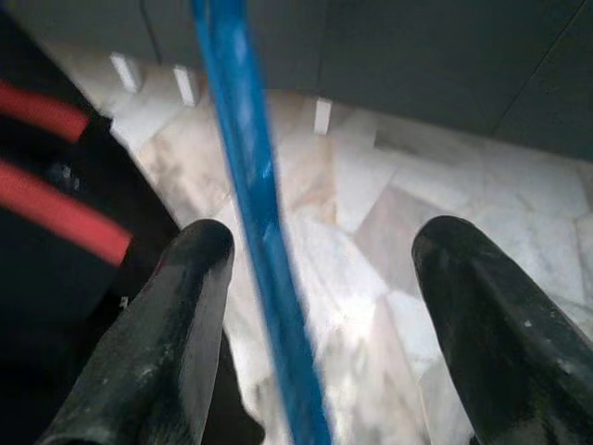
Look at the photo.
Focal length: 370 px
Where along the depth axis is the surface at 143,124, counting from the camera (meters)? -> 1.004 m
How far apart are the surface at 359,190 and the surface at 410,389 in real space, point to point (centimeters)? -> 46.2 cm
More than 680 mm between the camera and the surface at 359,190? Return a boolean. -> true
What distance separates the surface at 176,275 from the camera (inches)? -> 2.8 in
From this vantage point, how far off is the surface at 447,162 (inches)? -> 38.2 in
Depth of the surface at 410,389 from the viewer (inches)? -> 28.4 in
